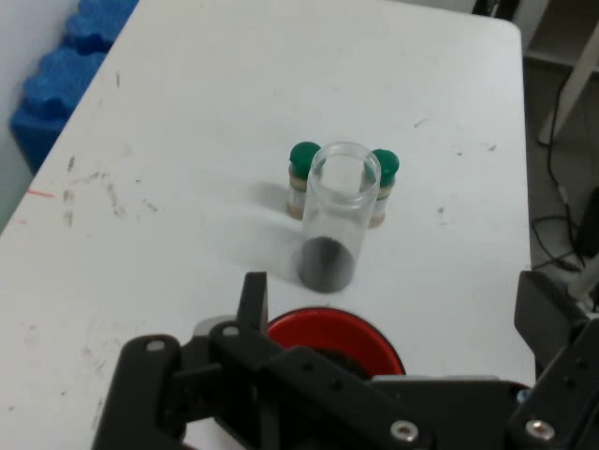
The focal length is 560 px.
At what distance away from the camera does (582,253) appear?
4.401 feet

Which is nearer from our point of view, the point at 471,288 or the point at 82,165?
the point at 471,288

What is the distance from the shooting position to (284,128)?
755mm

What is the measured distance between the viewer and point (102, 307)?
600 mm

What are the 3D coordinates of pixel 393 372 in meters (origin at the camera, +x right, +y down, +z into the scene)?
(0.086, 0.136, 0.521)

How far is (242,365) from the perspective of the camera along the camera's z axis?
12.7 centimetres

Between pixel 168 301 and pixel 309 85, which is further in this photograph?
pixel 309 85

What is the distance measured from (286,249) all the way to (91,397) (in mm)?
252

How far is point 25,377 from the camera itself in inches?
21.88

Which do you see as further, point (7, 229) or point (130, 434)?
point (7, 229)

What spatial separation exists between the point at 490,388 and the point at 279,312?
1.637 ft

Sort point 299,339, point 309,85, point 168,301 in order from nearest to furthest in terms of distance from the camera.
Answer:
1. point 299,339
2. point 168,301
3. point 309,85

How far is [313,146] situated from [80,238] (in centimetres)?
28.2

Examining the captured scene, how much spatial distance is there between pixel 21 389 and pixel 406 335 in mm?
385

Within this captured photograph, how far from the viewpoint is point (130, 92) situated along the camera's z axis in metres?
0.776

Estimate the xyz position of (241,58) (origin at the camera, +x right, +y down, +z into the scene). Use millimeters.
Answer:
(-86, -241, 825)

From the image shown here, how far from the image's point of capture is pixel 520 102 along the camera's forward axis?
80.2cm

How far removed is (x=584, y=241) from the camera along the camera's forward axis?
1.343m

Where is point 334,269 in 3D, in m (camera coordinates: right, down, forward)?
(0.036, 0.046, 0.583)

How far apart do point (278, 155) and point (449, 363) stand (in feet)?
1.076

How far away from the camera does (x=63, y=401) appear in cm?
54.5

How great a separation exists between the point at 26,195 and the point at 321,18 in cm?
50.1

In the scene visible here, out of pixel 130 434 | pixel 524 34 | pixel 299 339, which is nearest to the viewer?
pixel 130 434
